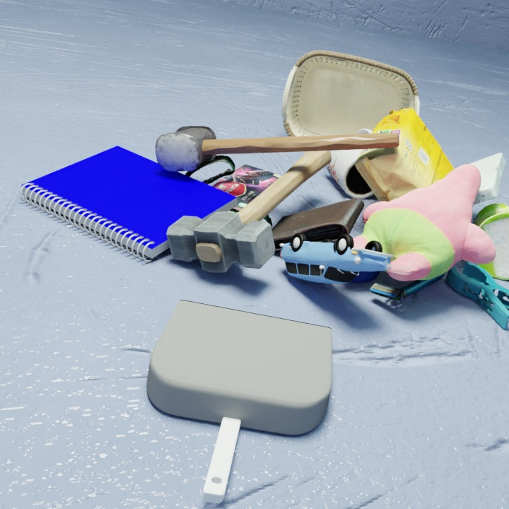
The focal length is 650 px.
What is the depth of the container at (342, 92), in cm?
123.0
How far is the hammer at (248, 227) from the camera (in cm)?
84.9
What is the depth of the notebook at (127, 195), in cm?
83.0
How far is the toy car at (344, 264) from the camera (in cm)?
74.0
